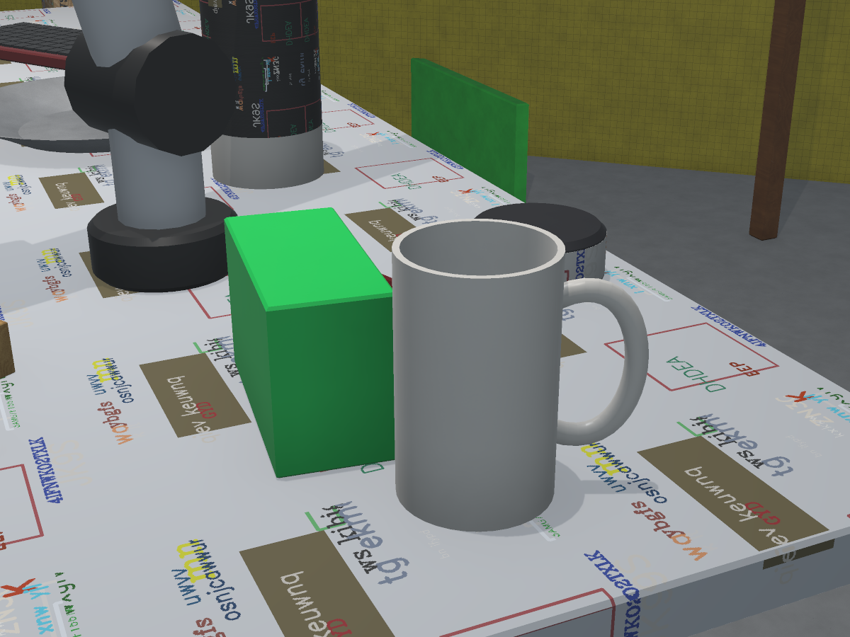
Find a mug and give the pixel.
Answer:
(491, 369)

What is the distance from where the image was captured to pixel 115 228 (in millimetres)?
719

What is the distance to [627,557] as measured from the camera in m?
0.465

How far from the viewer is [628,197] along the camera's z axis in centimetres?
313.1

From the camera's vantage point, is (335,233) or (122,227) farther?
(122,227)

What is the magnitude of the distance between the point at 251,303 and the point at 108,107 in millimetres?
219

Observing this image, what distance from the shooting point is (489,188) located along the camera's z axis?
906 millimetres

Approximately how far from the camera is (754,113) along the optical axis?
127.58 inches

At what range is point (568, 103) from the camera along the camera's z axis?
11.152 ft

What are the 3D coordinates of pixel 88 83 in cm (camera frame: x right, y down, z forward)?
(-19.6, -13.7, 69.1)

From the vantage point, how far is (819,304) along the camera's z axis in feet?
8.073

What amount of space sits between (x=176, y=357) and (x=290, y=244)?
0.118 meters

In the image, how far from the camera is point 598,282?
473mm

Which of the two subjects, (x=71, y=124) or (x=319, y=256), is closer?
(x=319, y=256)

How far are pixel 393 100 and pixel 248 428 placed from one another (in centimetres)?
309.2

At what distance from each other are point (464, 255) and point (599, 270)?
0.230m

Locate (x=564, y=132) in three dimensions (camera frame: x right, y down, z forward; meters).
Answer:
(0.403, -0.538, 3.436)

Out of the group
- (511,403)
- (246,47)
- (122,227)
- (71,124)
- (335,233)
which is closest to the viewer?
(511,403)
